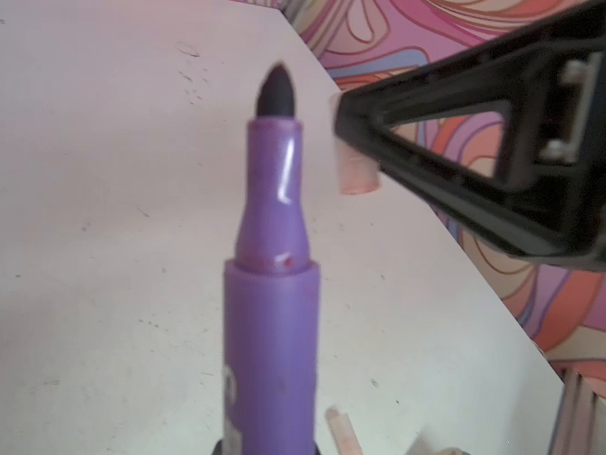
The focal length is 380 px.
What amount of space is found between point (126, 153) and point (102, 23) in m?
0.171

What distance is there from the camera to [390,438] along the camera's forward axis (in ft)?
1.063

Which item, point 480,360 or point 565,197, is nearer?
point 565,197

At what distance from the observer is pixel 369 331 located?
37.9 centimetres

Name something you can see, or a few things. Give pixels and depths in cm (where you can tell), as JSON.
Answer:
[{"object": "cap", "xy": [357, 174], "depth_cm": 14.9}, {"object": "purple pen", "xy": [270, 327]}]

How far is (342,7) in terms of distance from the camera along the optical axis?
69.5cm

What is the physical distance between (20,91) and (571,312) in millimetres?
716

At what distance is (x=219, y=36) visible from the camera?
0.517 meters

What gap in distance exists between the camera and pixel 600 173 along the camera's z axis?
0.111 meters

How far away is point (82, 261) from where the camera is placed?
247mm

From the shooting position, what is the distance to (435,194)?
0.442 feet

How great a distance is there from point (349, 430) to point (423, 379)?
0.412ft

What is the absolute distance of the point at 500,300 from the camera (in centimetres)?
57.3

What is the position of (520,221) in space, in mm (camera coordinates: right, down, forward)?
(62, -1, 118)

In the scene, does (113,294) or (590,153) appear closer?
(590,153)

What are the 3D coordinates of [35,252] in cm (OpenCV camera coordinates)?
(-17.7, 1.5, 23.2)

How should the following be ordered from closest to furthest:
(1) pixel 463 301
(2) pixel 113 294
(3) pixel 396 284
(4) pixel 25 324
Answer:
(4) pixel 25 324
(2) pixel 113 294
(3) pixel 396 284
(1) pixel 463 301

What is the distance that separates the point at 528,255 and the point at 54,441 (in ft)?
0.770
